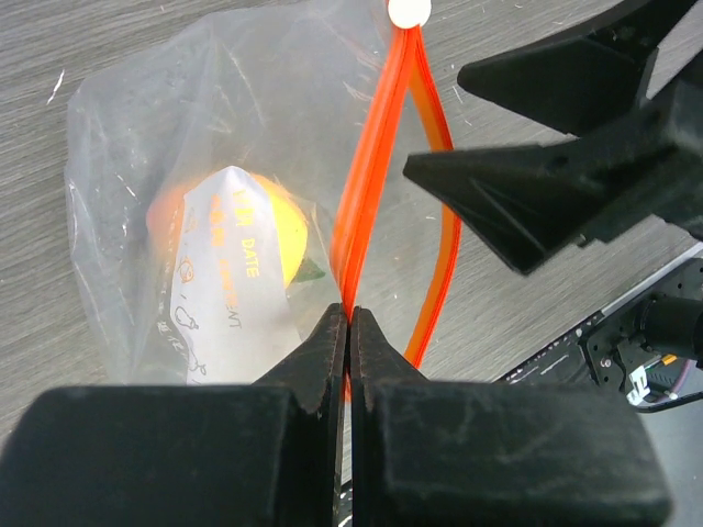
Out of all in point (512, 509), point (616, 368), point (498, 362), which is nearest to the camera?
point (512, 509)

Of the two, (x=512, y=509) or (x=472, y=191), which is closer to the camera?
(x=512, y=509)

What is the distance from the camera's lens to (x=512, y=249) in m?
0.204

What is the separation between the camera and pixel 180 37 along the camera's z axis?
1.008ft

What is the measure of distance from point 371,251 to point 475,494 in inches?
13.39

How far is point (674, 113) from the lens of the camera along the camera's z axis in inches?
4.91

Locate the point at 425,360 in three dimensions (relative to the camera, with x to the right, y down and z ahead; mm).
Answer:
(67, 87, 395)

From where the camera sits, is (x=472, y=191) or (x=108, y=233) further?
(x=108, y=233)

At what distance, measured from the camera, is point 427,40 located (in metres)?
0.373

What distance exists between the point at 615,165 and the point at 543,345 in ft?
1.117

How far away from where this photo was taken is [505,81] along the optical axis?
234mm

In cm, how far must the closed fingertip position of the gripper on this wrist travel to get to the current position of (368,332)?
3.5

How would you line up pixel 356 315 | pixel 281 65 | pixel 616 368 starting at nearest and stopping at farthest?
pixel 356 315 → pixel 281 65 → pixel 616 368

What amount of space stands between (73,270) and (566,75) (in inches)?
12.85

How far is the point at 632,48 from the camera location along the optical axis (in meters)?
0.194

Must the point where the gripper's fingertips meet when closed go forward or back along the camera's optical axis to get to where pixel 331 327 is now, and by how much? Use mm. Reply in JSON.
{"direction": "back", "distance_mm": 30}

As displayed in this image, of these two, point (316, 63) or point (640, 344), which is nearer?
point (316, 63)

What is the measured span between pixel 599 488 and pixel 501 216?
177mm

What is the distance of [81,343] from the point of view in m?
0.299

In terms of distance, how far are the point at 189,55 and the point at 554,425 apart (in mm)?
349

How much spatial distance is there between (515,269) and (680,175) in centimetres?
8.7

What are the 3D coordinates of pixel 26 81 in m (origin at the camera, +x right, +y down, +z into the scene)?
(-0.212, -0.120, 0.278)

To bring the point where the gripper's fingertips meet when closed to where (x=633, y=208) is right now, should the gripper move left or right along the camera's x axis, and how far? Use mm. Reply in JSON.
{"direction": "right", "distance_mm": 97}

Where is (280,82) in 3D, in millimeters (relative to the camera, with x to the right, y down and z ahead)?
(-55, -141, 332)

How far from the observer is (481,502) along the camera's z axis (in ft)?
0.097

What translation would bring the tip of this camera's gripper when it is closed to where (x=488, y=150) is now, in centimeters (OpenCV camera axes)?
(6.0, -6.6, 3.2)

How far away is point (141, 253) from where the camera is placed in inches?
12.11
